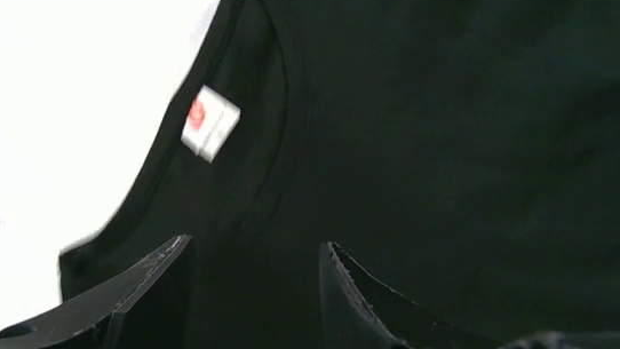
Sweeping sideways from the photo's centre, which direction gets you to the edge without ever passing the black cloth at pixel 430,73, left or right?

Left.

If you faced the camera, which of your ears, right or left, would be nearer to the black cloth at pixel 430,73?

Left.

